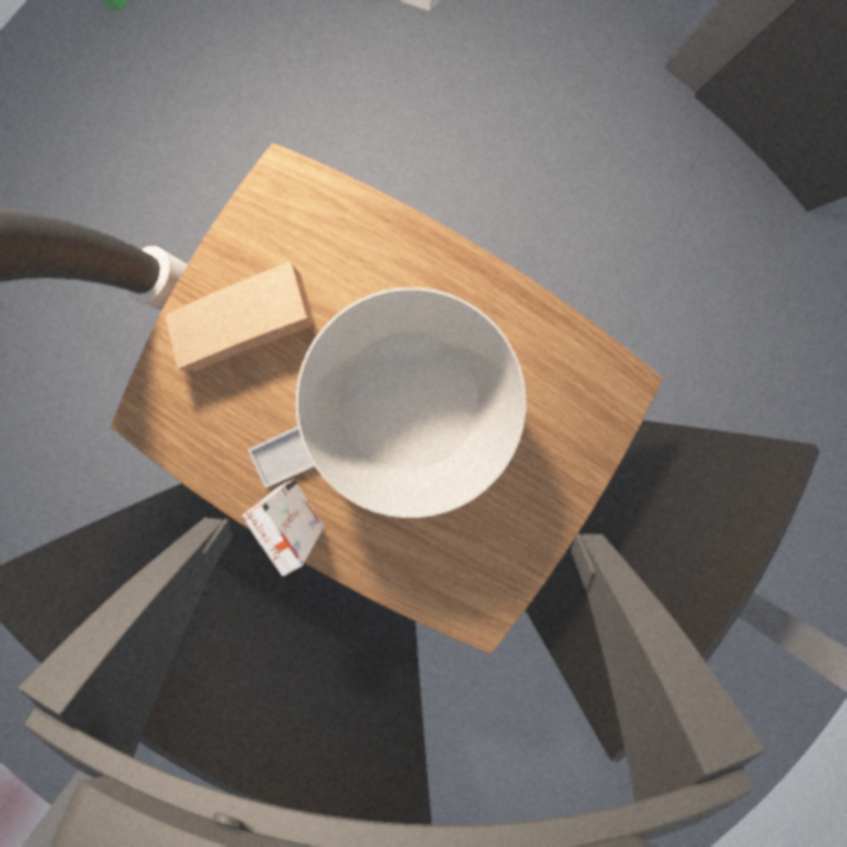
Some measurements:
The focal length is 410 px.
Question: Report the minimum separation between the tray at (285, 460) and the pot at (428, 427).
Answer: 4cm

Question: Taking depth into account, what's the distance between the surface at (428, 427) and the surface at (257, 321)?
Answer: 27cm

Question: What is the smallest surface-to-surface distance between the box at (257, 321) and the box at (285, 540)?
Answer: 19cm

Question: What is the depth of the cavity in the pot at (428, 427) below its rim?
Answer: 13cm

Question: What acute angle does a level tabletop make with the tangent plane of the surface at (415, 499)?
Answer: 84°

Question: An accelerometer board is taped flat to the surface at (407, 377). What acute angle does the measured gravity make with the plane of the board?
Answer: 90°

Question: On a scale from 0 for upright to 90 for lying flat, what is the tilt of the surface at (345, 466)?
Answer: 11°

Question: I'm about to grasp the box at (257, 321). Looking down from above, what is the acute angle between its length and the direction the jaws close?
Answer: 19°

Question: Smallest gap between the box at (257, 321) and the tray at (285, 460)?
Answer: 12cm

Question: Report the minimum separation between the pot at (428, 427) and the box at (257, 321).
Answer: 5cm

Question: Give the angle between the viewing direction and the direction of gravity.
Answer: 5°

